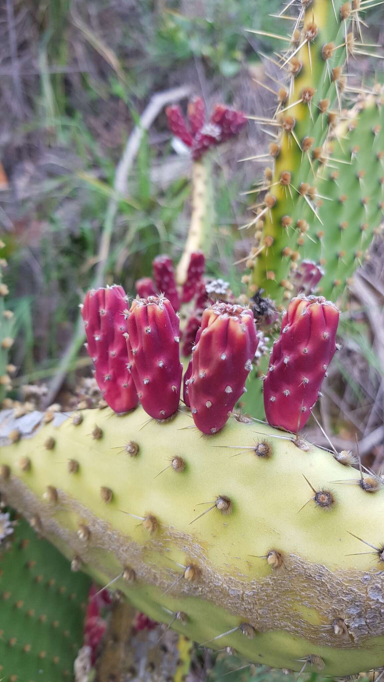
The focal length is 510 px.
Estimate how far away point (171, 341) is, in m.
0.24
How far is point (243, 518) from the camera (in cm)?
22.6
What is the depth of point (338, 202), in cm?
35.8
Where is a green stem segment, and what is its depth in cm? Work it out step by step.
Pixel: (198, 216)
Edge pixels: (182, 284), (208, 153)
Size in the image = √((208 - 182)² + (284 - 153)²) = 134 px
Actual size ≈ 11.5 cm
Distance = focal length × actual size / size in the image = 510 × 11.5 / 134 = 43.8 cm
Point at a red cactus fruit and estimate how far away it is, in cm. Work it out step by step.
Pixel: (299, 361)
Edge pixels: (280, 427), (318, 296)
Size in the image = √((318 - 280)² + (427 - 296)²) = 136 px
Actual size ≈ 6.2 cm
Distance = focal length × actual size / size in the image = 510 × 6.2 / 136 = 23.2 cm
